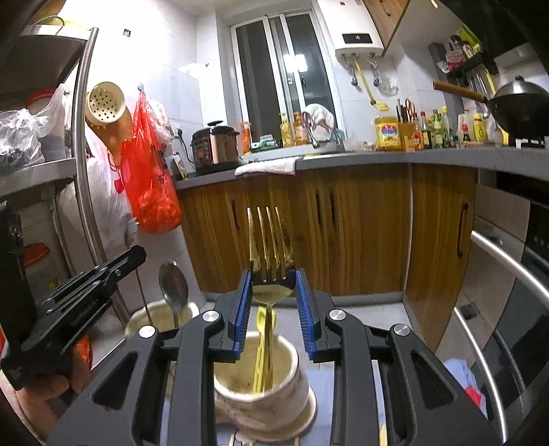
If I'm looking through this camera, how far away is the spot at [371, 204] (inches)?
33.5 inches

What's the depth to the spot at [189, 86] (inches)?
46.7 inches

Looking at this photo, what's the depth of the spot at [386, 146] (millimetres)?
1055 millimetres

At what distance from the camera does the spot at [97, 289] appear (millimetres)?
95 millimetres

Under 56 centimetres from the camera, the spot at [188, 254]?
no

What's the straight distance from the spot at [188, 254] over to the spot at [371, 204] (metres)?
1.029 metres

